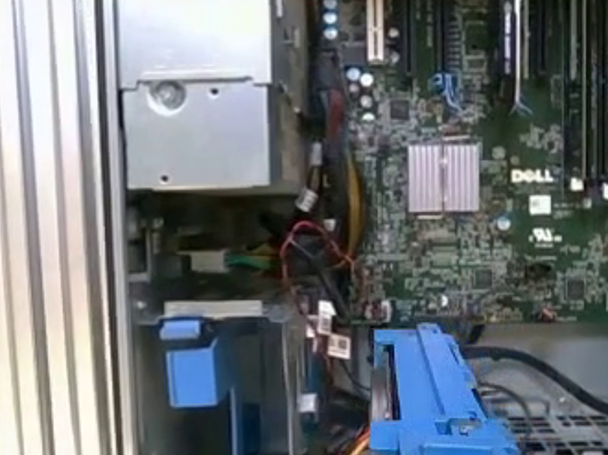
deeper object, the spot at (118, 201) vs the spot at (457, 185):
spot at (457, 185)
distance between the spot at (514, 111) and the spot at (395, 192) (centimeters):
9.0
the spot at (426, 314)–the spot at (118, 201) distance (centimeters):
21.6
